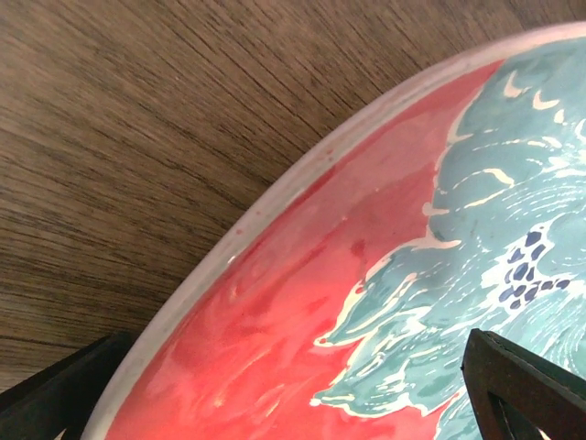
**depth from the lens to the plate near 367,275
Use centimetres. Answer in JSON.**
{"value_cm": 9.8}

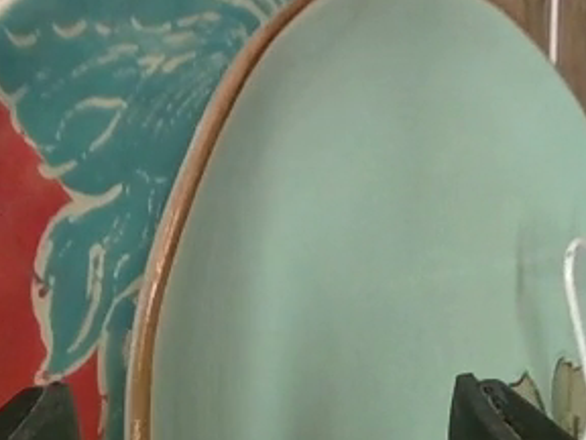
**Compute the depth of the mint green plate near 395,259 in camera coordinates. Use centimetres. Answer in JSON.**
{"value_cm": 18.4}

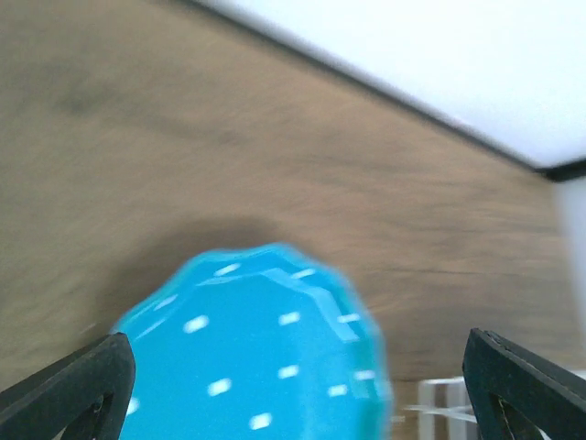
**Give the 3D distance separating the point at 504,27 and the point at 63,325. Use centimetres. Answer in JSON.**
{"value_cm": 39.7}

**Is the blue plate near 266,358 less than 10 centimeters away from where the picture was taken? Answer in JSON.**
{"value": false}

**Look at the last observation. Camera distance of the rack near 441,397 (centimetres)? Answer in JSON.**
{"value_cm": 33.6}

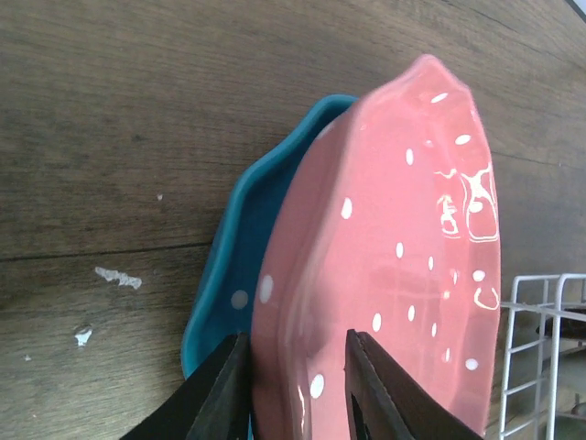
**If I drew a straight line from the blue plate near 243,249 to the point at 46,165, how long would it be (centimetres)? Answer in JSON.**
{"value_cm": 7.0}

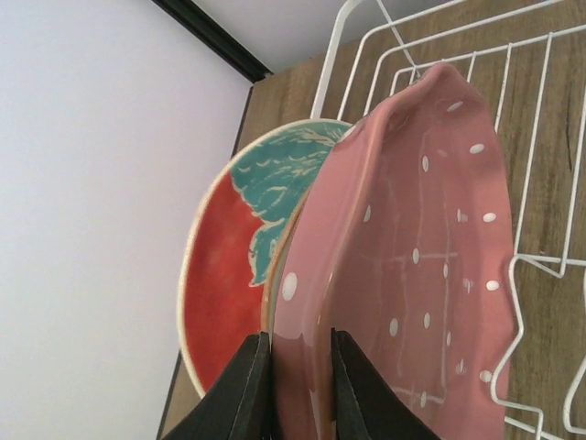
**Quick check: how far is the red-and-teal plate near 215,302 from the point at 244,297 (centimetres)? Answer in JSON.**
{"value_cm": 1.9}

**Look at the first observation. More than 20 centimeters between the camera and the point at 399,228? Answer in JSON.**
{"value": false}

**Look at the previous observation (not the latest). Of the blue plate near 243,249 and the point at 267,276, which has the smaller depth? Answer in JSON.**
{"value": "point at 267,276"}

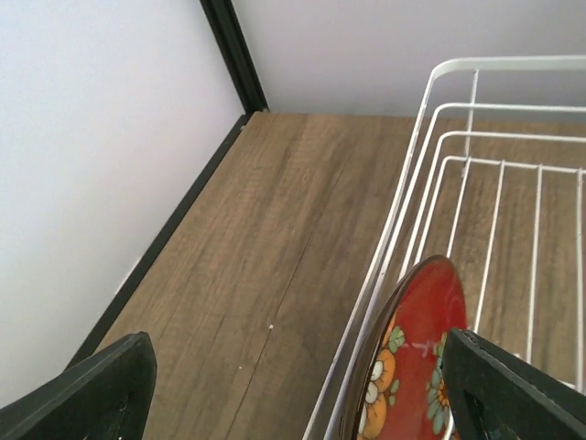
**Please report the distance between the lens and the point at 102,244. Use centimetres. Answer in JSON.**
{"value_cm": 38.8}

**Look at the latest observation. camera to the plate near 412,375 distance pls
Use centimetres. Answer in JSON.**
{"value_cm": 19.0}

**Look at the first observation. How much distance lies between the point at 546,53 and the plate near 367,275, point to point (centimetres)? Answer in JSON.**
{"value_cm": 7.5}

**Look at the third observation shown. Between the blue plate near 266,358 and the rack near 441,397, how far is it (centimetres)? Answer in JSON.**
{"value_cm": 20.4}

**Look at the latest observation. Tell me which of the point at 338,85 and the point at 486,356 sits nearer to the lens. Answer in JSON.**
{"value": "point at 486,356"}

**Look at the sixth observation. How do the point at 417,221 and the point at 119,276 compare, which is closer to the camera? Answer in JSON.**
{"value": "point at 417,221"}

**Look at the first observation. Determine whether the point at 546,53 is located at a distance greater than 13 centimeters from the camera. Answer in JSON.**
{"value": false}

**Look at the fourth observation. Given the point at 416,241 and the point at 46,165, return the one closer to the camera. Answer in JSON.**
{"value": "point at 46,165"}

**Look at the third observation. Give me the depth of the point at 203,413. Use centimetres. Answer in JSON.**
{"value_cm": 20.0}

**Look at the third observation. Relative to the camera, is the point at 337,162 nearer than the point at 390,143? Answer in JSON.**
{"value": true}

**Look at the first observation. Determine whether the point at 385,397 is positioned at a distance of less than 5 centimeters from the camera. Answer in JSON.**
{"value": false}

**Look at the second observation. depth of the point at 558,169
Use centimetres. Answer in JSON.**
{"value_cm": 23.9}

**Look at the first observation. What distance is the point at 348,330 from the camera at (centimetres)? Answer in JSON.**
{"value_cm": 10.3}

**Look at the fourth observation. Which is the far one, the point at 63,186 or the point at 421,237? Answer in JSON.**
{"value": "point at 421,237"}

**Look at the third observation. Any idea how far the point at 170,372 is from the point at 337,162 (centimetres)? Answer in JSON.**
{"value_cm": 20.7}

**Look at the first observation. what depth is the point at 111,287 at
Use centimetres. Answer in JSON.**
{"value_cm": 8.7}

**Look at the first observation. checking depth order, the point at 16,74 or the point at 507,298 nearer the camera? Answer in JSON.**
{"value": "point at 16,74"}

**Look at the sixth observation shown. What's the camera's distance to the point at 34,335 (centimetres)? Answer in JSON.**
{"value_cm": 33.6}

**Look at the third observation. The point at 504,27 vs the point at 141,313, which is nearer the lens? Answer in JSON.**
{"value": "point at 141,313"}

